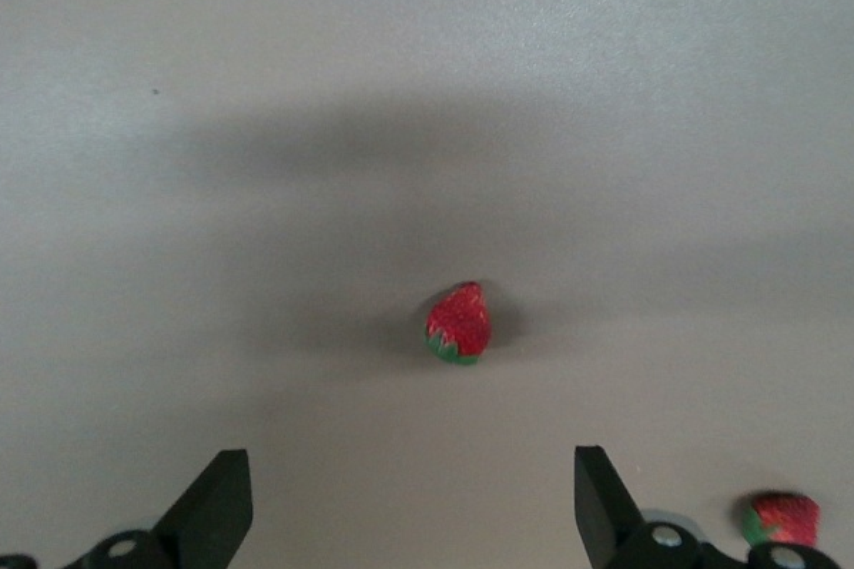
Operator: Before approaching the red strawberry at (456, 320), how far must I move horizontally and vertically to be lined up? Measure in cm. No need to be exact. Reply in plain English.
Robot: You point straight at the red strawberry at (456, 320) after moving 1 centimetre to the right and 2 centimetres up.
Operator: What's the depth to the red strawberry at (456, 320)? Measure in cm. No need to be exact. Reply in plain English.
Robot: The z-distance from the camera to the red strawberry at (456, 320) is 26 centimetres.
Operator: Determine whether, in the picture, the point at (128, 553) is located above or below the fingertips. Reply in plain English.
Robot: The point at (128, 553) appears below the fingertips in the picture.
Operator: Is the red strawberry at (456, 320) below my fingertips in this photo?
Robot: No.
